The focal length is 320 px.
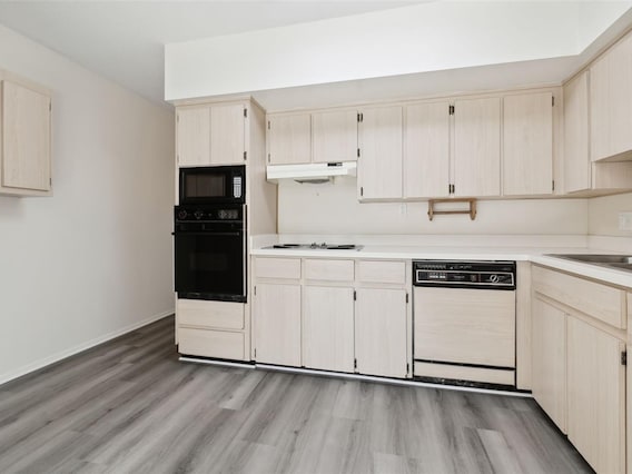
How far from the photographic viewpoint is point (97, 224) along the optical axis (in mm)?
3287

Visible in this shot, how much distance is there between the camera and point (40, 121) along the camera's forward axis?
8.03 feet

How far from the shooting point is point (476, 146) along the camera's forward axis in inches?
104

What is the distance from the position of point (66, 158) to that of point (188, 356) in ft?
7.03

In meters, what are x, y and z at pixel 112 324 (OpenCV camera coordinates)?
(-2.19, 0.94, 3.44)

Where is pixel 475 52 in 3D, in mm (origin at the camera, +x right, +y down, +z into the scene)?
(1077, -1245, 2198)

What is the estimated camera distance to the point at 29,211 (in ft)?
8.59

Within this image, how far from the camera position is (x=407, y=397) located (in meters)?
2.28

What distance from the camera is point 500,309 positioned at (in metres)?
2.30

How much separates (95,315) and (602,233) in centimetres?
461

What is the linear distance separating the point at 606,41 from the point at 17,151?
12.8ft

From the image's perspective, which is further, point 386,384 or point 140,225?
point 140,225

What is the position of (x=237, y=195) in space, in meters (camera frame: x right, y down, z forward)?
(-0.67, -0.36, 2.75)

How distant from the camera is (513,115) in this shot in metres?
2.57

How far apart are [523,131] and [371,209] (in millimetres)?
1367

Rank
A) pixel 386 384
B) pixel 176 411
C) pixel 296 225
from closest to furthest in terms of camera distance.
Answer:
pixel 176 411, pixel 386 384, pixel 296 225

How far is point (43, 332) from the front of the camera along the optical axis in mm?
2737

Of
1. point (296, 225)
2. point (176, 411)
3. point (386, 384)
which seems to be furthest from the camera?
point (296, 225)

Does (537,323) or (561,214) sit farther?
(561,214)

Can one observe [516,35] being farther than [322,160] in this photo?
No

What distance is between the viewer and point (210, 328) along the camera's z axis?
9.27 ft

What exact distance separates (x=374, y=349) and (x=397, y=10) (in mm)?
2492

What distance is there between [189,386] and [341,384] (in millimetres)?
1145
